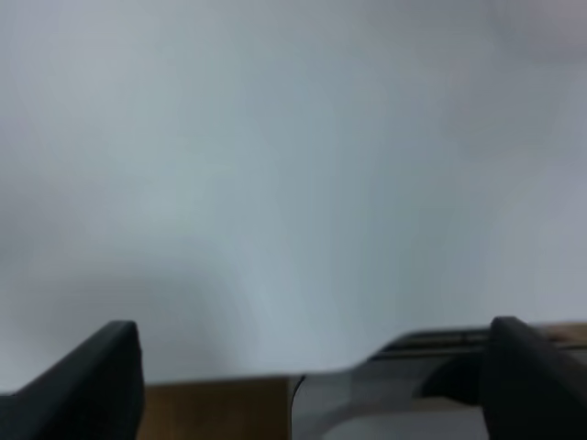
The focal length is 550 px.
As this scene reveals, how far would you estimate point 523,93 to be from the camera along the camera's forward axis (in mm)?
378

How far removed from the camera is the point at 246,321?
376mm

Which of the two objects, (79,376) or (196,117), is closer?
(79,376)

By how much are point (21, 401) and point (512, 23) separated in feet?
1.240

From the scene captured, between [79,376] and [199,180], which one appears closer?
[79,376]

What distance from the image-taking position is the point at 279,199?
373 millimetres

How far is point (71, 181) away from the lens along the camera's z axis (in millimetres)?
365

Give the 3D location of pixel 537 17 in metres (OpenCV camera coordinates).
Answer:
(0.159, -0.138, 0.375)

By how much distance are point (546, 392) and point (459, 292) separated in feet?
0.968

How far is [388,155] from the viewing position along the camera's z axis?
376mm

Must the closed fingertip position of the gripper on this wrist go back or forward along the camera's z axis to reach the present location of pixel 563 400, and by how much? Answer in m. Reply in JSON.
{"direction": "back", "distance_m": 0.032}

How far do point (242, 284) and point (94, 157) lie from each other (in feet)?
0.419

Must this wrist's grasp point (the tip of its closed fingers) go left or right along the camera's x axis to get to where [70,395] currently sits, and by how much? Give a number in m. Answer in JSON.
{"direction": "left", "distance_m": 0.040}

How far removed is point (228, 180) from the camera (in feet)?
1.216

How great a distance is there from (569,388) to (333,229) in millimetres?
287

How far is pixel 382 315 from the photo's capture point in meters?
0.381

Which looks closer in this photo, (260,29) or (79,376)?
(79,376)

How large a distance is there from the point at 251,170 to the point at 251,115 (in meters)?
0.036

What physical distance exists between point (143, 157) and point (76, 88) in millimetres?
60

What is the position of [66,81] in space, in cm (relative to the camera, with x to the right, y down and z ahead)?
(-14.9, -9.2, 36.1)

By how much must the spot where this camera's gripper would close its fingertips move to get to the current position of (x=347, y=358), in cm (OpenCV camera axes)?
(3.0, 6.3, 25.8)

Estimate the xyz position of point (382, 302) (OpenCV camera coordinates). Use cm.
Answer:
(5.7, 5.4, 38.1)

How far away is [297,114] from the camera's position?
0.371 meters

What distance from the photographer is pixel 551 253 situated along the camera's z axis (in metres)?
0.386

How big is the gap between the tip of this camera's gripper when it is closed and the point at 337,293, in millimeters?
257
